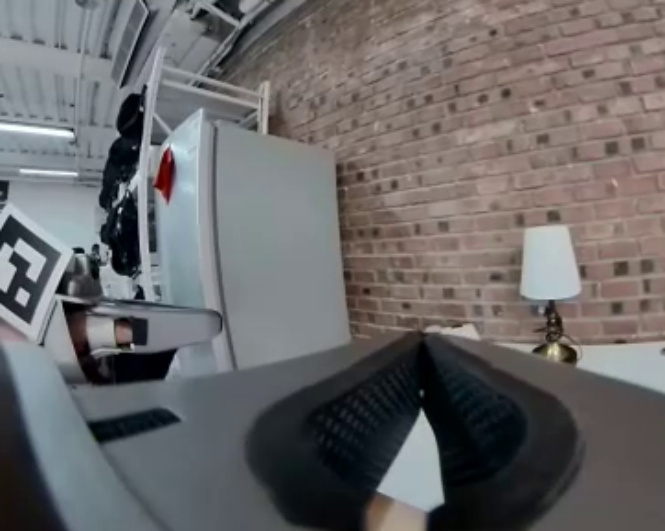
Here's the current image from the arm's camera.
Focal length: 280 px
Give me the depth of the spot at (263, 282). About 90.6cm
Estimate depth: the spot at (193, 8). About 132.7cm
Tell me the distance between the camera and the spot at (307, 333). About 103.6cm
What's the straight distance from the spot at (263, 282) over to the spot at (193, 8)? About 180.5cm
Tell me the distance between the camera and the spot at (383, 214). About 104.8cm
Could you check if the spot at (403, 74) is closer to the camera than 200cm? Yes
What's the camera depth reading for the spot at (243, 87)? About 172.9cm
